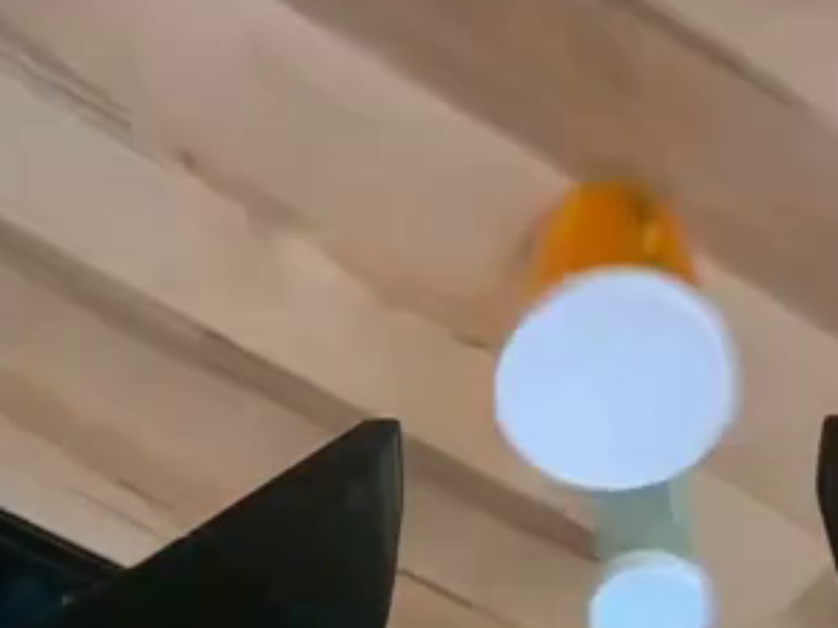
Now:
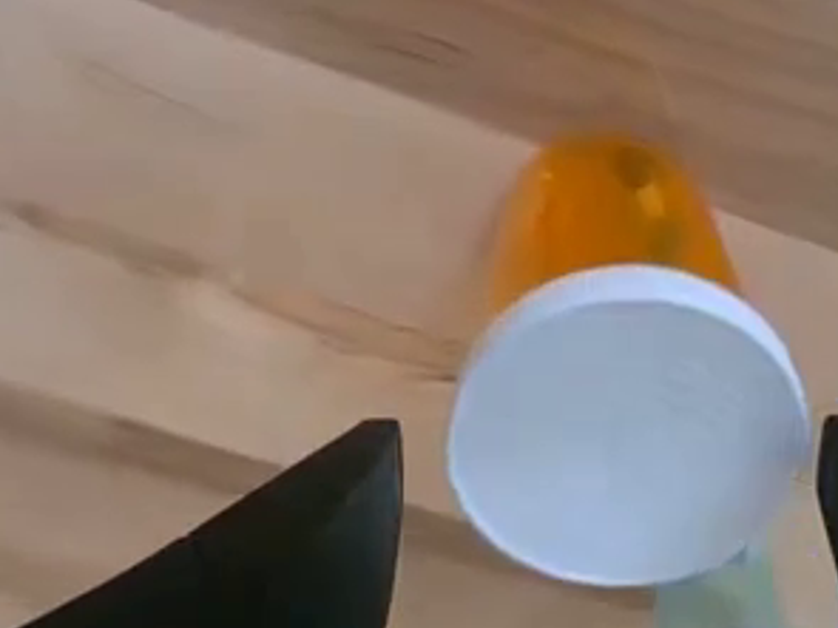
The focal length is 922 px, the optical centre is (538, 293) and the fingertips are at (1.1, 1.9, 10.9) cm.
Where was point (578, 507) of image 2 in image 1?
[574, 420]
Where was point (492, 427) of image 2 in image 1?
[534, 365]
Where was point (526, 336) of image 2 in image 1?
[566, 306]
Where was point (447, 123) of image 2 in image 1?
[514, 153]
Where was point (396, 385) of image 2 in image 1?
[428, 338]
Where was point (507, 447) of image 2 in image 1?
[542, 379]
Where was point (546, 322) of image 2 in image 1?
[582, 298]
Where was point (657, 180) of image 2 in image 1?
[659, 221]
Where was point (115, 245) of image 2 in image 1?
[245, 195]
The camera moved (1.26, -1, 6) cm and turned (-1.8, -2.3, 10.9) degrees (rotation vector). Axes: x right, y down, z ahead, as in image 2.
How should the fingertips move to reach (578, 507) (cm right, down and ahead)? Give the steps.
In image 1: (574, 420)
Lens distortion: small
Corrected for the turn = (574, 420) rotated by (1.8, 2.3, -10.9) degrees = (631, 379)
Shift in y = 379 - 507 = -128 px
Pixels from centre = 379 - 293 = 86 px
Depth = (focal length * move down - pixels from centre * move ahead) / shift = (922 * (-1) - 86 * 6) / (-128) = (-922 - 516) / (-128) = -1438 / (-128) = 11.2 cm
Right of the camera = (x - centre x) * depth / focal length = (578 - 538) * 11.2 / 922 = 0.5 cm
Down from the camera = (y - centre y) * depth / focal length = (507 - 293) * 11.2 / 922 = 2.6 cm
Offset = (right, down, depth) - fingertips = (0.5, 2.6, 11.2) - (1.1, 1.9, 10.9) = (-0.6, 0.7, 0.3) cm
If I closed now, would that point be between the fingertips? yes
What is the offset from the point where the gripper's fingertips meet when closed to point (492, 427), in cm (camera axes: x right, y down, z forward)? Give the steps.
In image 1: (534, 365)
Lens distortion: small
Corrected for the turn = (534, 365) rotated by (1.8, 2.3, -10.9) degrees = (582, 332)
Shift in y = 332 - 427 = -95 px
Pixels from centre = 332 - 293 = 39 px
Depth = (focal length * move down - pixels from centre * move ahead) / shift = (922 * (-1) - 39 * 6) / (-95) = (-922 - 234) / (-95) = -1156 / (-95) = 12.2 cm
Right of the camera = (x - centre x) * depth / focal length = (492 - 538) * 12.2 / 922 = -0.6 cm
Down from the camera = (y - centre y) * depth / focal length = (427 - 293) * 12.2 / 922 = 1.8 cm
Offset = (right, down, depth) - fingertips = (-0.6, 1.8, 12.2) - (1.1, 1.9, 10.9) = (-1.7, -0.1, 1.3) cm
If I closed now, would that point be between the fingertips? maybe
